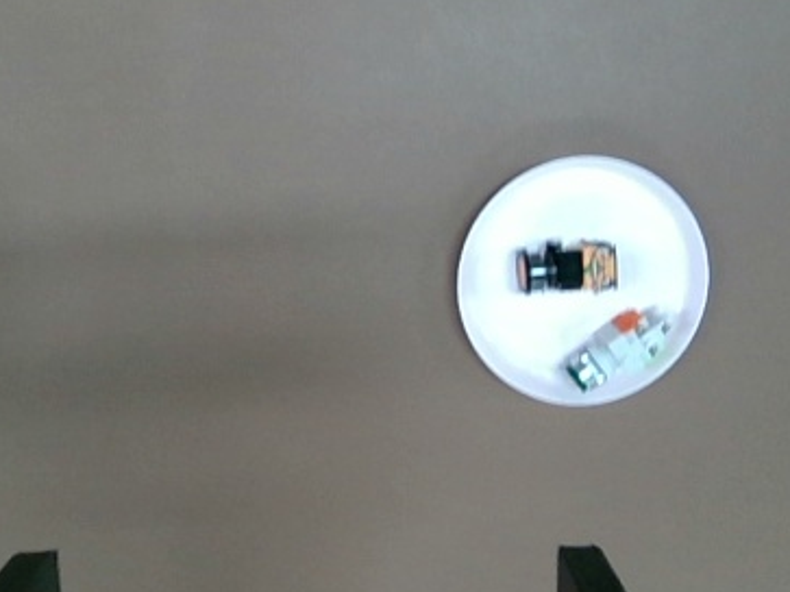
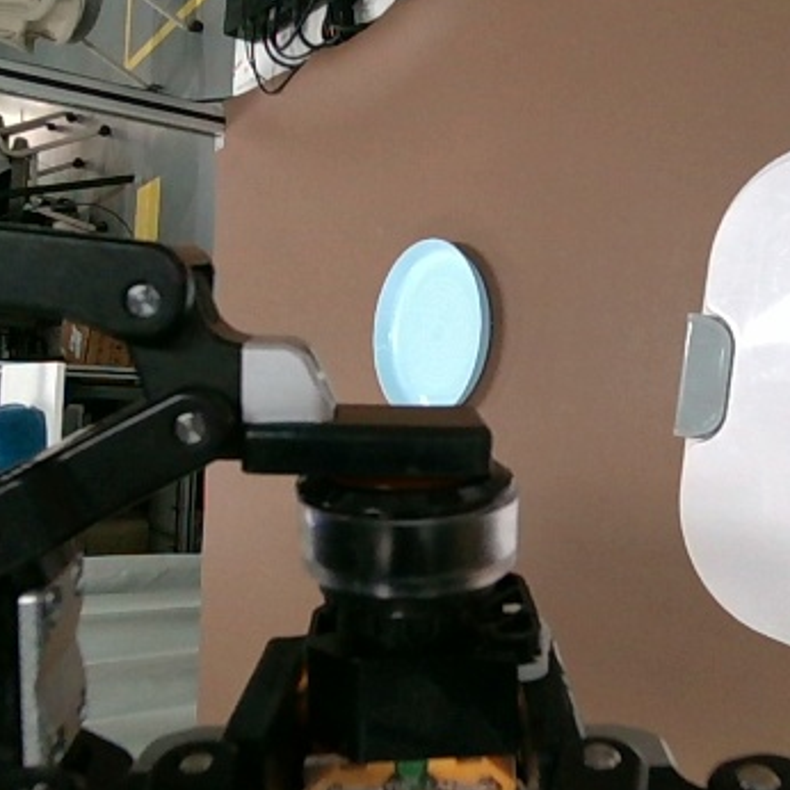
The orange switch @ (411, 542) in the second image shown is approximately 1.6cm in width.
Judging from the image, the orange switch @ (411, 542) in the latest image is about 3.2cm long.
